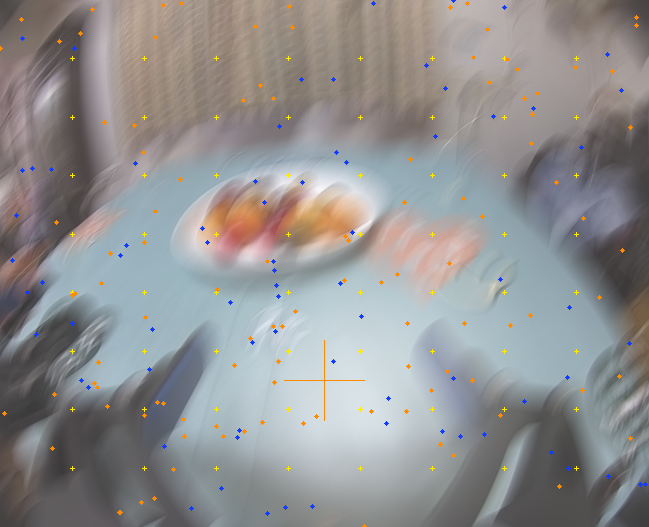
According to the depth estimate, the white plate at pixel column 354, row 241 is 24.8cm from the camera.
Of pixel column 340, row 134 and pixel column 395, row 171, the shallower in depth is pixel column 395, row 171.
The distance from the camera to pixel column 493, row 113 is 84.7cm.
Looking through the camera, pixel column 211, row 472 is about 10.9cm away.
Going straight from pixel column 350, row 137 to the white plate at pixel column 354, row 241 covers 93.1cm.
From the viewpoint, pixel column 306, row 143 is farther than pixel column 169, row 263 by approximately 76.7cm.
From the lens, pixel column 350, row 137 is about 101.8cm away.
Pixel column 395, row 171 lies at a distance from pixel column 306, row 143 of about 70.9cm.
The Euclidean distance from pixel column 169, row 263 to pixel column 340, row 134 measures 95.2cm.
